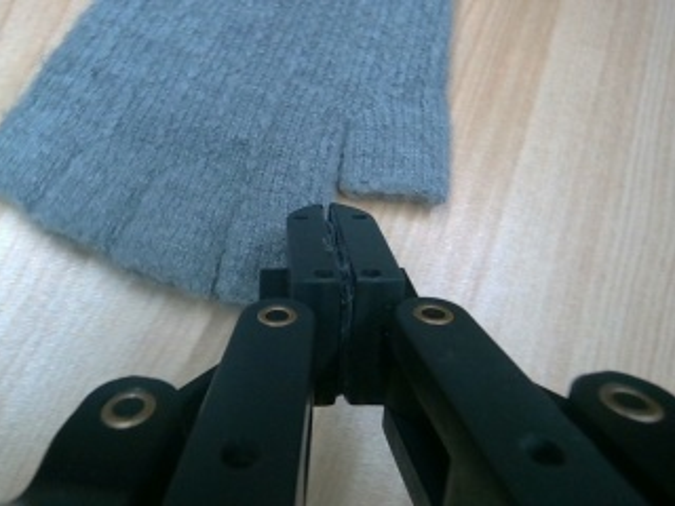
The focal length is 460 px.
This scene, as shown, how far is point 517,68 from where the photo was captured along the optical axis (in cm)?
14.8

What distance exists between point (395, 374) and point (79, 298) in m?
0.076

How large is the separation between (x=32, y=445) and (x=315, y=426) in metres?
0.062

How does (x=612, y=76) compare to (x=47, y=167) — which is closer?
(x=47, y=167)

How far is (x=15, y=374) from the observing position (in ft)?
0.317

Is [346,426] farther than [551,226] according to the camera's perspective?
No

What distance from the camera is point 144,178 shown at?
0.115 meters

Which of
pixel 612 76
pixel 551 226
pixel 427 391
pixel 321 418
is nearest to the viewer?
pixel 427 391

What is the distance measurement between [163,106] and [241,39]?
1.26 inches

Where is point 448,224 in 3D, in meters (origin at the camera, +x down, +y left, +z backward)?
(-0.008, -0.030, -0.127)

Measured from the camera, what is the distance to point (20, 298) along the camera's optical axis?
0.101 m

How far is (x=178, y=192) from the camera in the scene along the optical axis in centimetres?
11.5

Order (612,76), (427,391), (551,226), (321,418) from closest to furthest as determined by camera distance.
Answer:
(427,391) < (321,418) < (551,226) < (612,76)

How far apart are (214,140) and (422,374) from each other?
0.285ft

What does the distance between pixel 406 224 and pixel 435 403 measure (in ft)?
0.225

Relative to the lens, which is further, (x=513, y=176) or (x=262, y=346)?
(x=513, y=176)

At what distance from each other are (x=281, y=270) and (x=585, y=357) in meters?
0.083

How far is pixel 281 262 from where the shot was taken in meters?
0.103

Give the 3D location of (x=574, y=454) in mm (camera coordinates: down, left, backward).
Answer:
(22, -25, -51)

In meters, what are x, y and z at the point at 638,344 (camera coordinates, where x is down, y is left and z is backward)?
(0.024, -0.078, -0.126)

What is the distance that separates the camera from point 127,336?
10.3cm

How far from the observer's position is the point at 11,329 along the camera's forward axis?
0.325ft

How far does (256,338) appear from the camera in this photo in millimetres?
69
